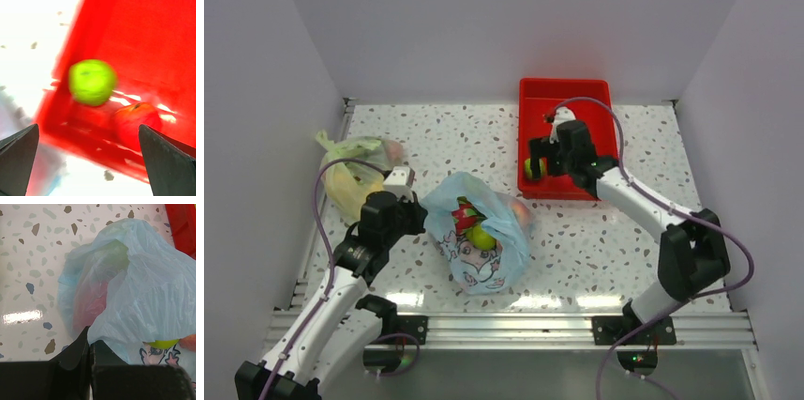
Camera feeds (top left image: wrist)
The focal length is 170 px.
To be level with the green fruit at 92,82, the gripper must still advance 8.7 centimetres.
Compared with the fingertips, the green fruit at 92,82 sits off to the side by 0.4 centimetres right.
